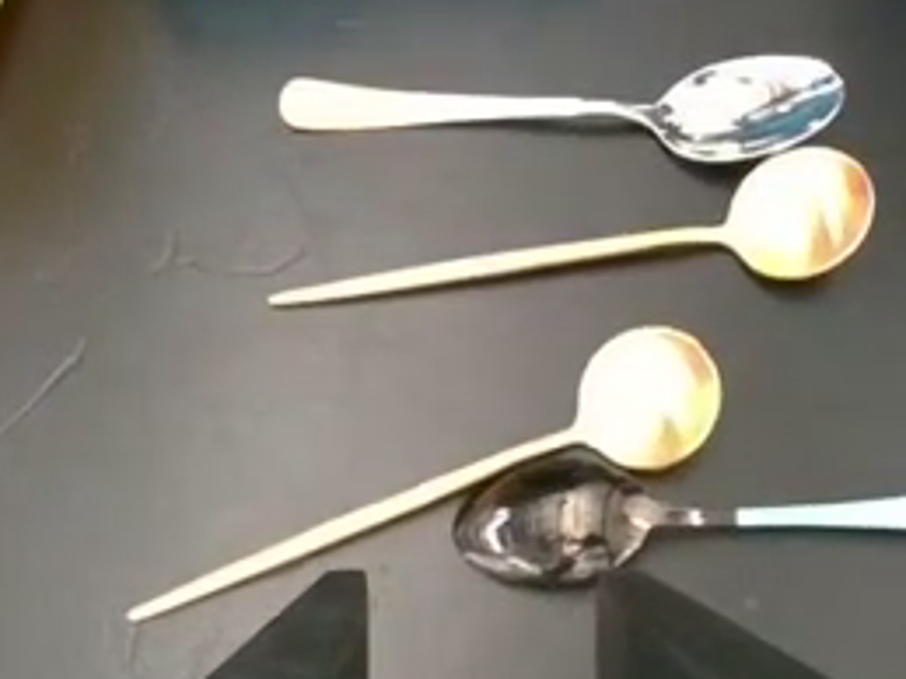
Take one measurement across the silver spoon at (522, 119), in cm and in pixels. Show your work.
Real size ≈ 16.0 cm
Edge pixels: (310, 130), (841, 105)
Apparent size = √((841 − 310)² + (130 − 105)²) = 532 px
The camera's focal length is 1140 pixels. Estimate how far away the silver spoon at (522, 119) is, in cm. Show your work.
Distance = focal length × real size ÷ apparent size = 1140 × 16.0 ÷ 532 = 34.3 cm
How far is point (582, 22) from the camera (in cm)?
36.4
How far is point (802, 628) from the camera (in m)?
0.296
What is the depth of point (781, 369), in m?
0.319
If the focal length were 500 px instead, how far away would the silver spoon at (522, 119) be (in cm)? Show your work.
Distance = focal length × real size ÷ apparent size = 500 × 16.0 ÷ 532 = 15.0 cm
